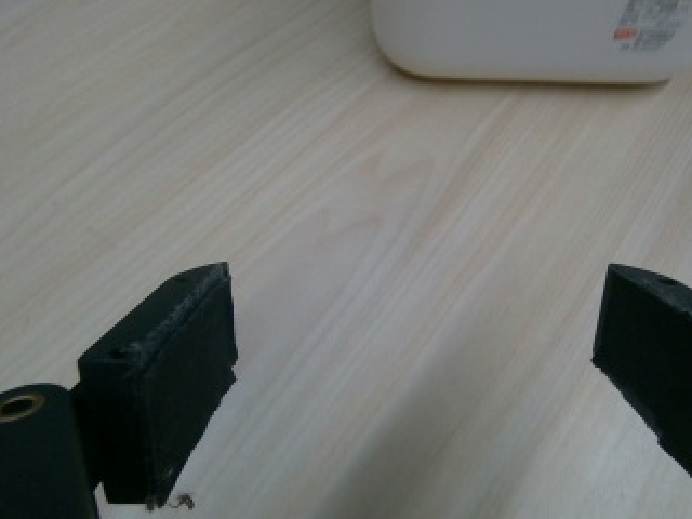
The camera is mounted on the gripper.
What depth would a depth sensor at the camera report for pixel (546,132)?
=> 22.3 centimetres
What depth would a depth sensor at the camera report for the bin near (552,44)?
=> 21.1 centimetres
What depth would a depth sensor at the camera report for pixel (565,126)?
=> 22.5 centimetres
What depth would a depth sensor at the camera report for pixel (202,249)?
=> 20.4 centimetres
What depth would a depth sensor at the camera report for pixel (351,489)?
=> 15.2 centimetres
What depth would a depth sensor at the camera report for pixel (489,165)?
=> 21.6 centimetres
